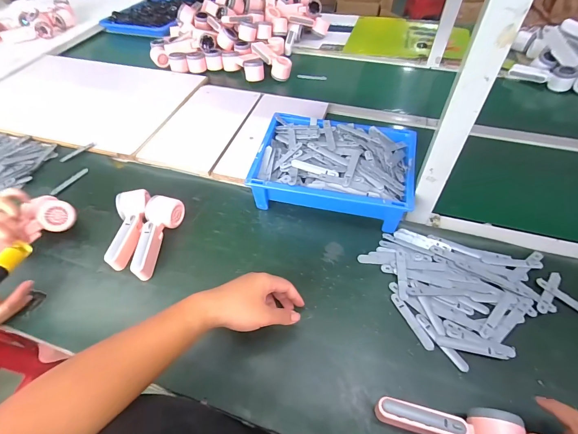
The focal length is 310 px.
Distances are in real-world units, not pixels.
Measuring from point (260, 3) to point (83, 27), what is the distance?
0.721 metres

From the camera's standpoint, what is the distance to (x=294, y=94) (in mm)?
946

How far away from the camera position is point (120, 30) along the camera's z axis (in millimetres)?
1201

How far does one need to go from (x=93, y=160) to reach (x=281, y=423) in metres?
0.707

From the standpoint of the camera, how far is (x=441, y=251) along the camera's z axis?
0.554 metres

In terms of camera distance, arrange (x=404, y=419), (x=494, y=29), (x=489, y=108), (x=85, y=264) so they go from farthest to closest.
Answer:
(x=489, y=108), (x=85, y=264), (x=404, y=419), (x=494, y=29)

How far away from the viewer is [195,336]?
0.367 metres

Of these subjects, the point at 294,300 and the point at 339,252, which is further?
the point at 339,252

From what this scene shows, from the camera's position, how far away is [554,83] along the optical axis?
89.7 cm

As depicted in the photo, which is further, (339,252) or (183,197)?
(183,197)

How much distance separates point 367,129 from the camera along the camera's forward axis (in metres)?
0.632

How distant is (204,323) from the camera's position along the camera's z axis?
0.374 m

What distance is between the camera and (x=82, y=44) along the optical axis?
1246mm

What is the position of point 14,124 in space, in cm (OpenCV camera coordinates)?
(-83.3, -28.0, 92.8)

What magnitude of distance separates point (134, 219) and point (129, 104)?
1.990 feet

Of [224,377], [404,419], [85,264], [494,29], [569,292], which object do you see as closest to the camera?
[494,29]

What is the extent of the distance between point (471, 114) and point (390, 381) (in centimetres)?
38.7

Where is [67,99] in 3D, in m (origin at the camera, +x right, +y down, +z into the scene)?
(-0.724, -0.385, 1.002)

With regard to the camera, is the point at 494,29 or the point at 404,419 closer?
the point at 494,29

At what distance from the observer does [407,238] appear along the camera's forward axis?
57.7cm

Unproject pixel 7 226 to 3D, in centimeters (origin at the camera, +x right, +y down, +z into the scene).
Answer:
(-46.4, 1.5, 50.6)

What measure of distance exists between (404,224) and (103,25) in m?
1.397

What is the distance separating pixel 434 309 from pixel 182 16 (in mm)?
1255
